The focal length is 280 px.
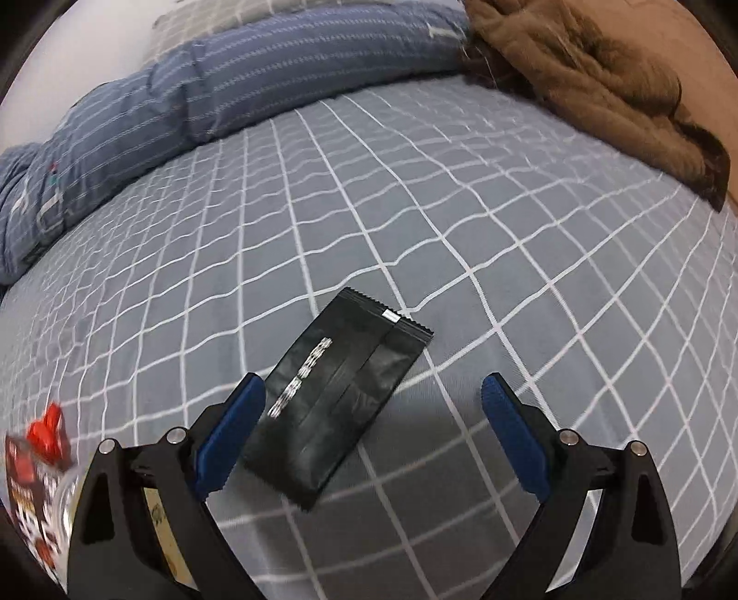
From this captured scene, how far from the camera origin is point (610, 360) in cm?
12.7

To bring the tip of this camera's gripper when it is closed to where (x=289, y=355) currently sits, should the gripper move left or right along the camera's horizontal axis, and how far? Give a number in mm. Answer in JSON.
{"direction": "left", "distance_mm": 48}

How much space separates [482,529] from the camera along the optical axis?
9.6 cm

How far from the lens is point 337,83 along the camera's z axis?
0.417m

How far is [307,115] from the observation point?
397mm

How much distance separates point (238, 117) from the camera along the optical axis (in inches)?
15.26

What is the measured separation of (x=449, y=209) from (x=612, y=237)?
0.149 metres

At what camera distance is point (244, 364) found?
0.498 ft

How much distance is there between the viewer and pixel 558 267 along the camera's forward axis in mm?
165

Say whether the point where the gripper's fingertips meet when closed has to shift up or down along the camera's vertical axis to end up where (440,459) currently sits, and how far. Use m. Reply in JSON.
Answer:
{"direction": "down", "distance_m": 0.038}

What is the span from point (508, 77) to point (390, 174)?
0.448 m

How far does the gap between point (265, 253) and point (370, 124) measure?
25.9 centimetres

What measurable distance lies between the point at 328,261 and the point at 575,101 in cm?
47.8

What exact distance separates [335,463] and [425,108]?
1.538ft

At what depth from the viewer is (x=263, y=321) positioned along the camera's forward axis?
0.168 m

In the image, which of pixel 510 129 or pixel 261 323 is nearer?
pixel 261 323

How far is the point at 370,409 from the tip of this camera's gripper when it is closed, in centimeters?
1.7

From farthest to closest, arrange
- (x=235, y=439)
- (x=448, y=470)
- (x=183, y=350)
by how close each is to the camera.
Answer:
(x=183, y=350) → (x=448, y=470) → (x=235, y=439)

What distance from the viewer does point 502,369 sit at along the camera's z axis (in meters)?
0.138

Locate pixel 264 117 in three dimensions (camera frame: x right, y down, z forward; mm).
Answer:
(-203, -337, 416)

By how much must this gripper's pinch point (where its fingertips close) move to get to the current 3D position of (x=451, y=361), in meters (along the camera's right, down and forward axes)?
(0.039, -0.005, 0.014)

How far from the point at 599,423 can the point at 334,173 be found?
0.985 ft

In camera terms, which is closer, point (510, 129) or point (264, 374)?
point (264, 374)

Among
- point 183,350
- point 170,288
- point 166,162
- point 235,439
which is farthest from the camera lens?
point 166,162

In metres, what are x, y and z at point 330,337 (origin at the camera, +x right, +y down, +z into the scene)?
(-0.025, 0.020, 0.153)

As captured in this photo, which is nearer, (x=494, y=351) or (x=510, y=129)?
(x=494, y=351)

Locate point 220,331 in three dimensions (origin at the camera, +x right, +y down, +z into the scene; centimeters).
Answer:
(-10.2, 2.0, 16.7)
